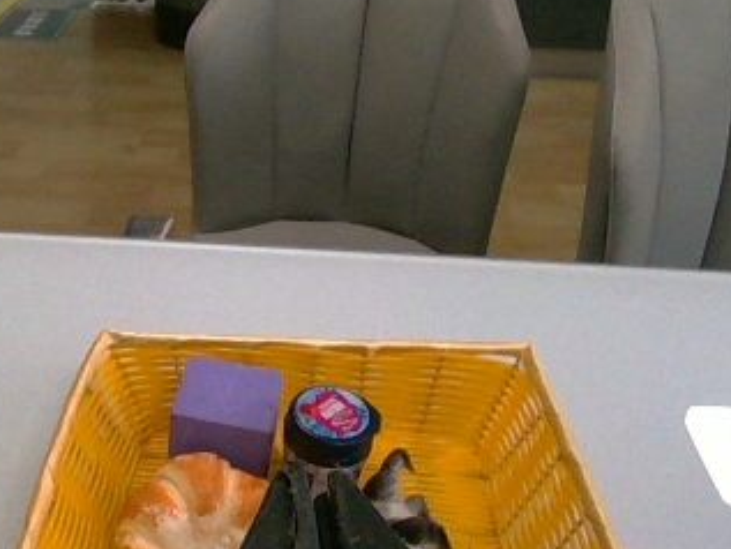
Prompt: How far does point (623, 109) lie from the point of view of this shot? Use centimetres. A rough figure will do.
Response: Seen from the camera, point (623, 109) lies at a depth of 108 cm.

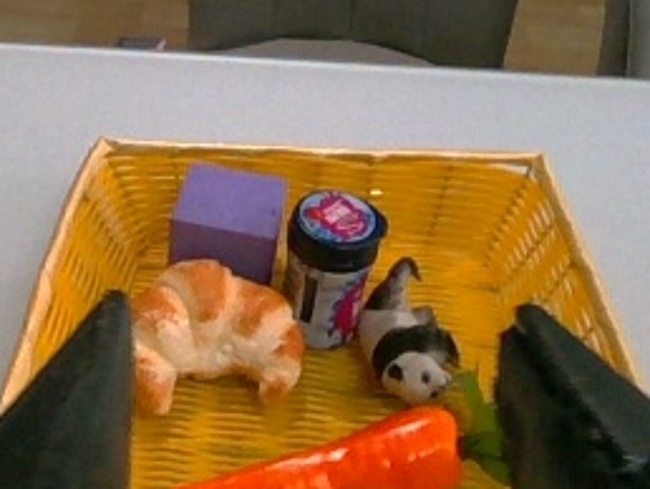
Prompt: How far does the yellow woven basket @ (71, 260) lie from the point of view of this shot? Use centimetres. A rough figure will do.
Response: Seen from the camera, the yellow woven basket @ (71, 260) lies at a depth of 53 cm.

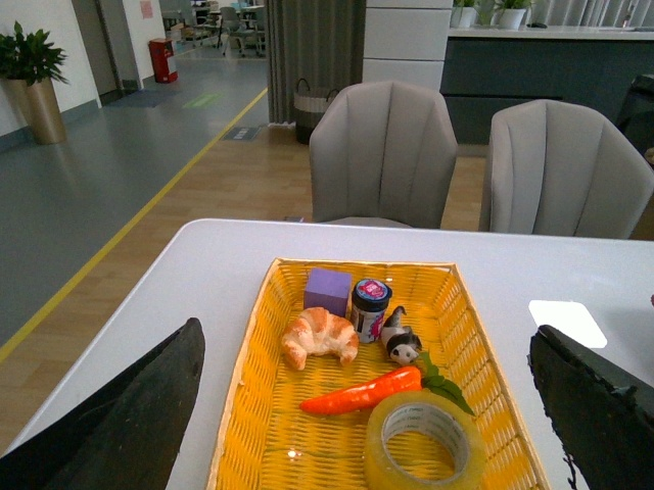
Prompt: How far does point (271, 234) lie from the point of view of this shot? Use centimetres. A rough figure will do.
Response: Seen from the camera, point (271, 234) lies at a depth of 83 cm.

